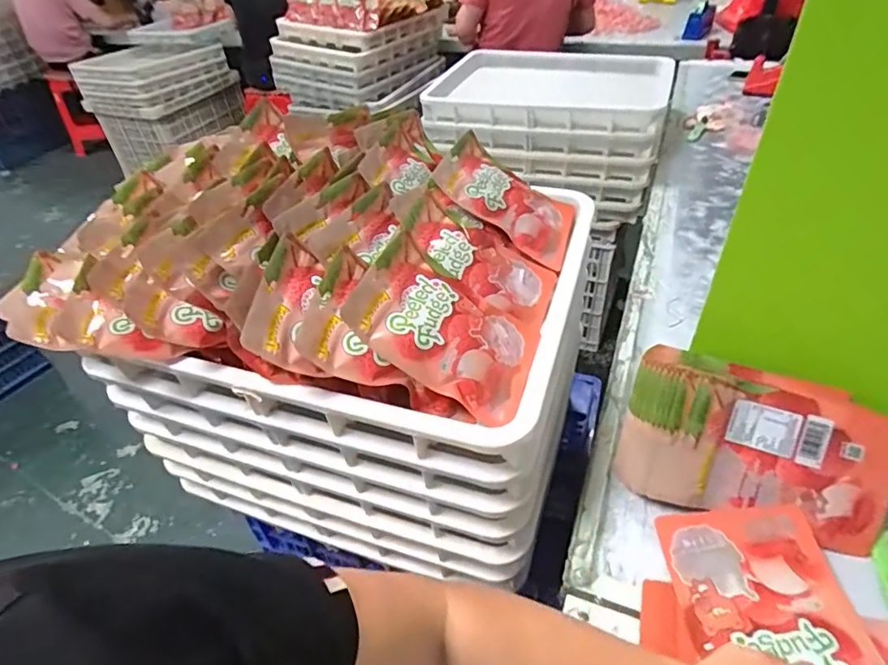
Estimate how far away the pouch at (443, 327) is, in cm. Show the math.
Opposite edges: (356, 285), (512, 418)
Real size ≈ 22.7 cm
Size in pixels = sqrt((512 - 356)^2 + (418 - 285)^2) = 205 px
Focal length ≈ 510 px
Distance = focal length * real size / size in pixels = 510 * 22.7 / 205 = 56.5 cm
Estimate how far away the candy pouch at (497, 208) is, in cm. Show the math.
Opposite edges: (445, 155), (566, 248)
Real size ≈ 22.2 cm
Size in pixels = sqrt((566 - 445)^2 + (248 - 155)^2) = 153 px
Distance = focal length * real size / size in pixels = 510 * 22.2 / 153 = 74.0 cm
